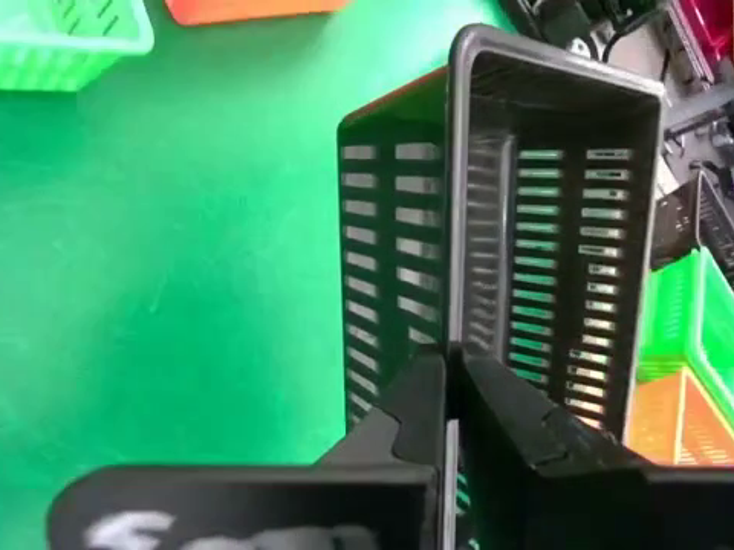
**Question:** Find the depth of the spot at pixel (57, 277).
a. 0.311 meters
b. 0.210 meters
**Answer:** b.

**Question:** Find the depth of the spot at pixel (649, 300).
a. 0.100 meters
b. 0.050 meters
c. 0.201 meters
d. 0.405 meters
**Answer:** d.

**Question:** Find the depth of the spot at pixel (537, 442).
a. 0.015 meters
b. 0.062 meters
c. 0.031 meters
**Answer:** b.

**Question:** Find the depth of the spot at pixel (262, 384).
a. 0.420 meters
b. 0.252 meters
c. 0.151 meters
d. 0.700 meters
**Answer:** b.

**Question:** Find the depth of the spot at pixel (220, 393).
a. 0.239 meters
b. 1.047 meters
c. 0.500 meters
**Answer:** a.

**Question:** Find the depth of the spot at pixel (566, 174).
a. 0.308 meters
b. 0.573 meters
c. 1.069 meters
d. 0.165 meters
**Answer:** d.

